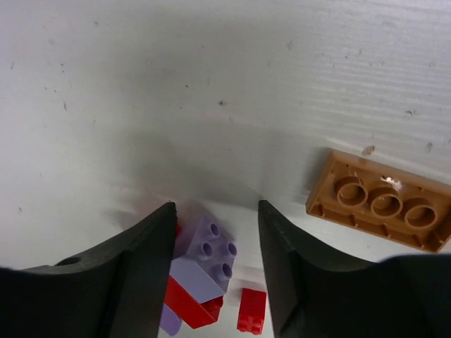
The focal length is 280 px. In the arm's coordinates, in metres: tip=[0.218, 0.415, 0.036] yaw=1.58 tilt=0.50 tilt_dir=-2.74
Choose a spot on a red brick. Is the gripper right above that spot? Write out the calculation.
Red brick: pixel (189, 304)
Where the gripper would land: (219, 201)
Offset right in the image: about -0.011 m
Offset up in the image: about -0.052 m
Image right, in the arm's axes = (cos(yaw), sin(yaw)) = (cos(1.58), sin(1.58)) = (-0.009, 1.000)
Image up, in the arm's axes = (-sin(yaw), cos(yaw)) = (-1.000, -0.009)
Move = offset right * image right + offset up * image up = -0.011 * (-0.009, 1.000) + (-0.052) * (-1.000, -0.009) = (0.052, -0.011) m
New position = tip + move = (0.218, 0.415) + (0.052, -0.011) = (0.270, 0.404) m
Distance to move = sqrt(0.052^2 + (-0.011)^2) = 0.053 m
Lined up (within 0.02 m)? 0.053 >= 0.02, so no
